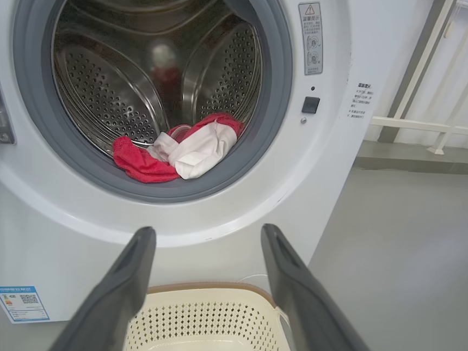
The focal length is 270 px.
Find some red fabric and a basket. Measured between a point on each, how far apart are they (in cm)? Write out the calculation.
Red fabric: pixel (147, 170), depth ≈ 45.6 cm
Basket: pixel (215, 327), depth ≈ 57.9 cm
Offset in the image plane ≈ 34.7 cm
Depth offset = 57.9 - 45.6 = 12.3 cm
Distance = sqrt(offset in the image plane^2 + depth offset^2) = sqrt(34.7^2 + 12.3^2) = 36.8 cm
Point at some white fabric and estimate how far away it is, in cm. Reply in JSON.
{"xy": [193, 155], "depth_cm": 47.6}
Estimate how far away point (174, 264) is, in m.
0.50
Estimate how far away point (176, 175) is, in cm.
47.7
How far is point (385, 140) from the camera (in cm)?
177.2
